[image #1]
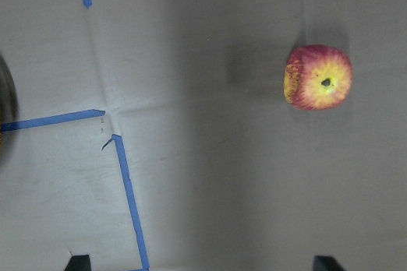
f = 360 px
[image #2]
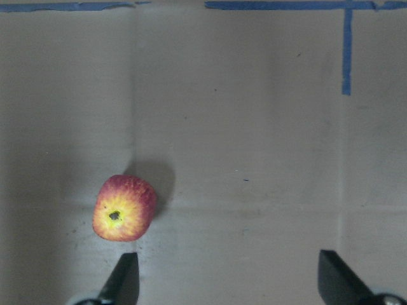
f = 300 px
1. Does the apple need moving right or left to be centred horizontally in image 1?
left
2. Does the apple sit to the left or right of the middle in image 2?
left
